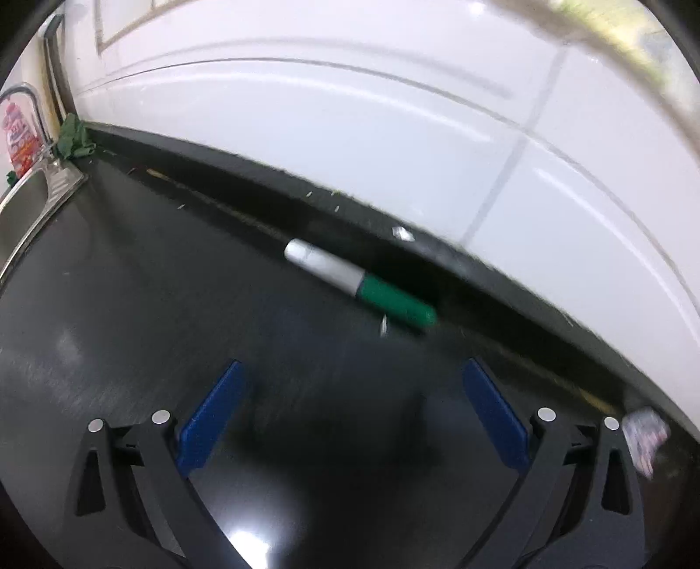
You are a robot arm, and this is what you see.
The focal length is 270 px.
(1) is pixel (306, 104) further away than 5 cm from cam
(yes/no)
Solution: yes
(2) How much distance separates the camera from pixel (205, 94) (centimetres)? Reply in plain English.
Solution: 13.7 cm or so.
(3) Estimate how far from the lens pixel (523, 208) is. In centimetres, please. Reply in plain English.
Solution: 11.0 cm or so.
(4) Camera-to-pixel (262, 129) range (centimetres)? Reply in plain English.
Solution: Close to 14.7 cm.
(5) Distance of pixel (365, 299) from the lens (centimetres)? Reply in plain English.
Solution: Roughly 15.5 cm from the viewpoint.
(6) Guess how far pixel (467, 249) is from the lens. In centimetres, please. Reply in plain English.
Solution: Estimated at 14.6 cm.
